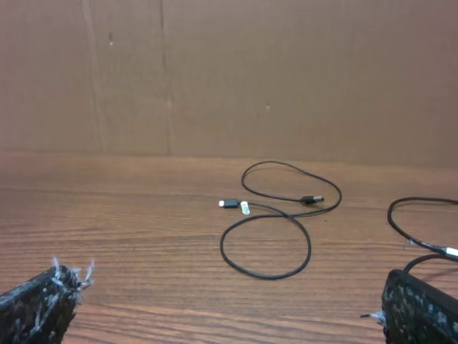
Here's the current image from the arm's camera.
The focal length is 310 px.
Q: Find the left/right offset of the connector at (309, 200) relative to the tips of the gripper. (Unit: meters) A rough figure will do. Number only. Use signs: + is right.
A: +0.11
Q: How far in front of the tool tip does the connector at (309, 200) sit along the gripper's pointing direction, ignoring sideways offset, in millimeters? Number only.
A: 339
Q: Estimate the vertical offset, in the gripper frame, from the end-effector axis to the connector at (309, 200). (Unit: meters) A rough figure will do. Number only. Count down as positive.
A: +0.17
